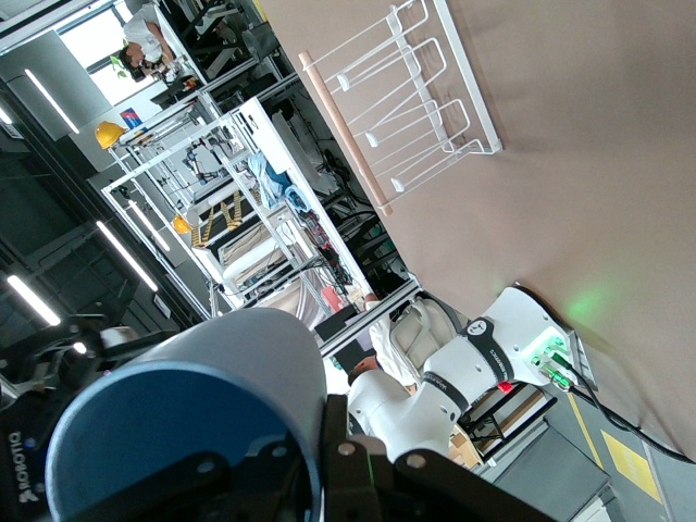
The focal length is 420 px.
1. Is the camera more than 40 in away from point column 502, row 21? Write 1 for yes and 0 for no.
0
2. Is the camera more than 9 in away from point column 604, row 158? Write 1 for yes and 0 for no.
1
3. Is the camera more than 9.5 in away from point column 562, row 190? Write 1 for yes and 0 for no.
1
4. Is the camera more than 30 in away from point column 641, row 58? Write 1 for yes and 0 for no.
0
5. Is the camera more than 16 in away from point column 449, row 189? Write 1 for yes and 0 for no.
1
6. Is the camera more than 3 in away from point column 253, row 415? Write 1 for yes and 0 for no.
1
